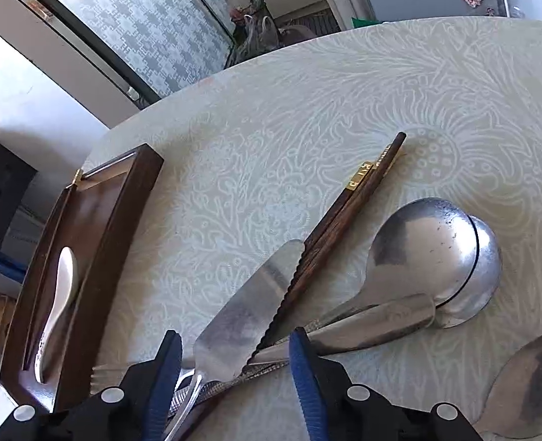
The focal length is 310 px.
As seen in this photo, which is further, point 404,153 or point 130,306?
point 130,306

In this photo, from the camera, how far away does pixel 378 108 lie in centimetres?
20.1

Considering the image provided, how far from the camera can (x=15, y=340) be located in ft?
0.810

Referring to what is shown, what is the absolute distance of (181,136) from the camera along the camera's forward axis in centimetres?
30.9

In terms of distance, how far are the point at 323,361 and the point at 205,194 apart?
0.174 m

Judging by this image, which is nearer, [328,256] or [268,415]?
[268,415]

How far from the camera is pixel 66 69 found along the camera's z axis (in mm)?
574

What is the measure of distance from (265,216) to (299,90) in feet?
0.428

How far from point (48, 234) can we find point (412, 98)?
0.416 meters

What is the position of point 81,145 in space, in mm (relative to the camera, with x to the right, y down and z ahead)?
(-525, -229, 734)

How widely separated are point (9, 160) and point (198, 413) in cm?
105.7

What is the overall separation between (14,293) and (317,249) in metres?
1.392

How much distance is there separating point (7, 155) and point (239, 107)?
0.942m

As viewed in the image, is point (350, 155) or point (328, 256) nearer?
point (328, 256)

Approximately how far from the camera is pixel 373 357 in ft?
0.402

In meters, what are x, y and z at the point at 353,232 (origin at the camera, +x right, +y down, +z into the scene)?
(0.045, 0.006, 0.161)

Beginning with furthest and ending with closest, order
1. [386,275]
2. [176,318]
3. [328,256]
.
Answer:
[176,318] > [328,256] > [386,275]

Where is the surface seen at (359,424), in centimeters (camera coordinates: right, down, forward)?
(2.3, 4.9, 6.1)

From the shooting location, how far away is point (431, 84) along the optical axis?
0.191 metres

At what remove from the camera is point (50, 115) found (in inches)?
24.70

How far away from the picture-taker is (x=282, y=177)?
20.7 centimetres

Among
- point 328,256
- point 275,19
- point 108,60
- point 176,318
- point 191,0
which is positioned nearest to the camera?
point 328,256

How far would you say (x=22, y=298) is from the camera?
27.1 centimetres
